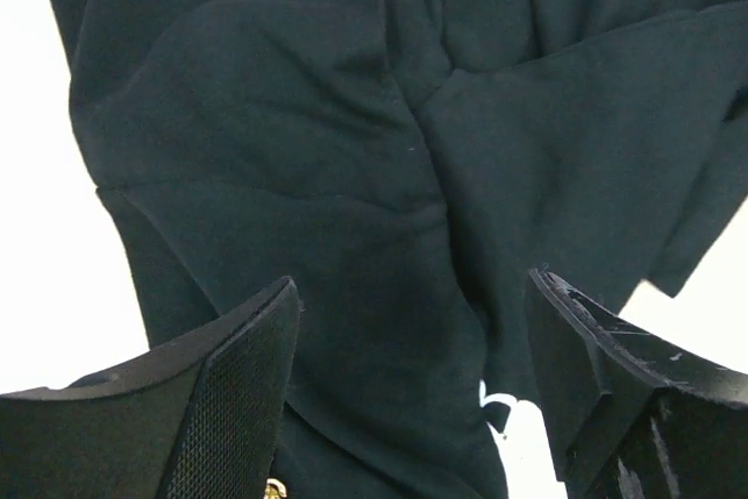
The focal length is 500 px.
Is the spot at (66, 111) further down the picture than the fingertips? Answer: No.
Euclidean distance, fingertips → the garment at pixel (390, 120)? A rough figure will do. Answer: 10 cm.
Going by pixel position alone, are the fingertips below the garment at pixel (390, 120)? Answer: Yes.
